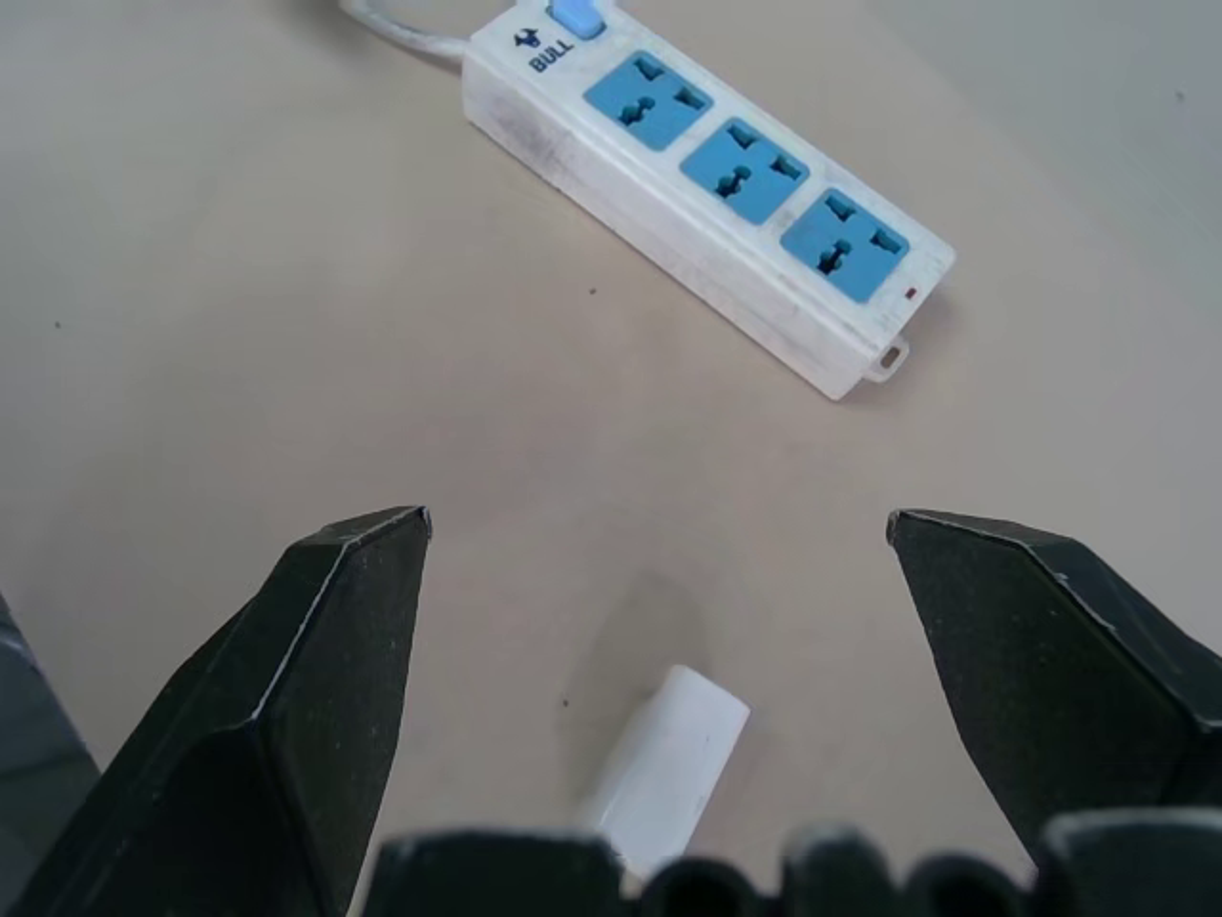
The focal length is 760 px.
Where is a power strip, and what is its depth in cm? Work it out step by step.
Pixel: (760, 224)
Edge pixels: (645, 255), (757, 107)
Apparent size = √((757 − 645)² + (255 − 107)²) = 186 px
Physical size ≈ 6.3 cm
Distance from the camera = focal length × physical size ÷ apparent size = 760 × 6.3 ÷ 186 = 25.7 cm
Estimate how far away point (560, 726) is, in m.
0.20
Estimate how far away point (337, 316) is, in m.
0.24
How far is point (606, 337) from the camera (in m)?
0.25
